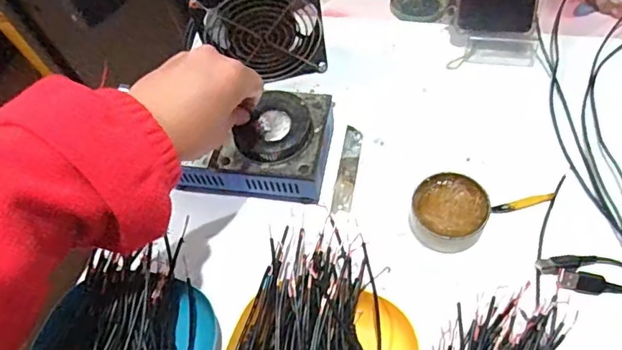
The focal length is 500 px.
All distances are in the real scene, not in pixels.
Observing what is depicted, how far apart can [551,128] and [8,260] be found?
0.441 meters

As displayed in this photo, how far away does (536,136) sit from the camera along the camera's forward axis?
1.523ft

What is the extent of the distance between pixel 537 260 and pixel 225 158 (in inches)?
10.92

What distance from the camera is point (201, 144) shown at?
0.351 m

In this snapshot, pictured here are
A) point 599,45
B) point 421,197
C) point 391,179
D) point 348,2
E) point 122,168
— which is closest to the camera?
point 122,168

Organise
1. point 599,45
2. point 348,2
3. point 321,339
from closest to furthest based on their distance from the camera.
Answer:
1. point 321,339
2. point 599,45
3. point 348,2

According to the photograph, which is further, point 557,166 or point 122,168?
point 557,166

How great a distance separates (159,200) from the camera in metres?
0.312

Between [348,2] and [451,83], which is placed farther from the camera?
[348,2]

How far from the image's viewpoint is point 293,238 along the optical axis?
398 millimetres

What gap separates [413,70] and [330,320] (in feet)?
0.948

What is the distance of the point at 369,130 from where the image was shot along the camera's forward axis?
49.4cm

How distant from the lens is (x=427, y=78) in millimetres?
523

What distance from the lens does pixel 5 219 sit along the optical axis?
0.837 ft

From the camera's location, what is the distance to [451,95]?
507 millimetres

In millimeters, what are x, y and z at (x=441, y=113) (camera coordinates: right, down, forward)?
(131, -61, 497)

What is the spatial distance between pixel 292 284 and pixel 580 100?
12.94 inches

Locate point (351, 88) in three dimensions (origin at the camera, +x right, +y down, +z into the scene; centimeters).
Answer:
(4.3, -9.0, 52.3)

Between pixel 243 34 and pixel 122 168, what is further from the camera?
pixel 243 34

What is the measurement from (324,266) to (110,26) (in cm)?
56.5

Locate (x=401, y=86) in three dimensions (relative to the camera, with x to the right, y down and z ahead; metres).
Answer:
(0.095, -0.092, 0.522)

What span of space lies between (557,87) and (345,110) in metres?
0.211

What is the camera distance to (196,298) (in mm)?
401
